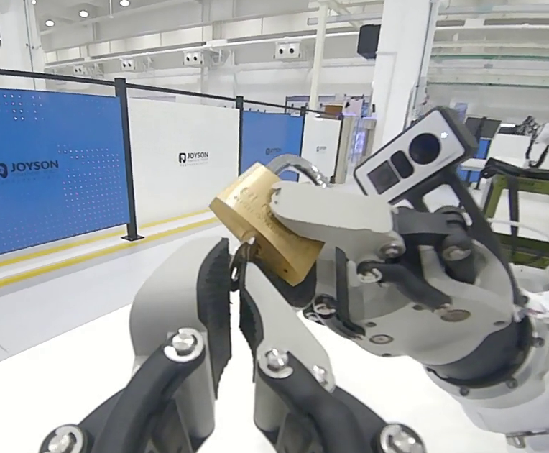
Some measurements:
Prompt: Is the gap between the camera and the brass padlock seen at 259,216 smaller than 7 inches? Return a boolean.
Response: True

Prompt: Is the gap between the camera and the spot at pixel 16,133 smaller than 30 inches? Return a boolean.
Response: False

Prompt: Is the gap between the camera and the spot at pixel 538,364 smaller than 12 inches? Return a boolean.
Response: True

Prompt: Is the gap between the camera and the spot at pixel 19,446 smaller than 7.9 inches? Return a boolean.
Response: False

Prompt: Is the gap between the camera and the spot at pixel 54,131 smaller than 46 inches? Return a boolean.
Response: False

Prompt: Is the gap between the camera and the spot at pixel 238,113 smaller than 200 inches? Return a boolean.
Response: True

